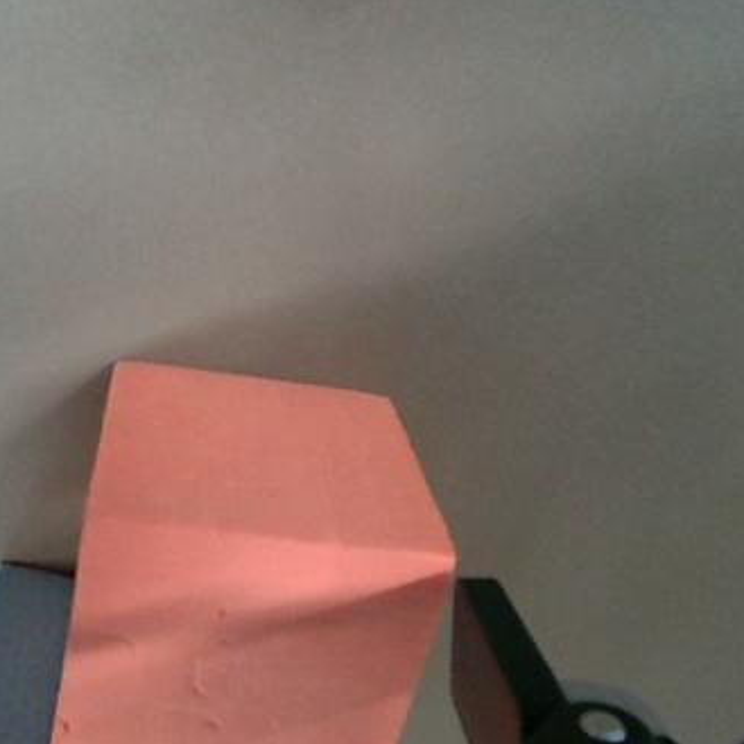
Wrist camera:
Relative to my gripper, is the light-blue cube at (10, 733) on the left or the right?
Left.

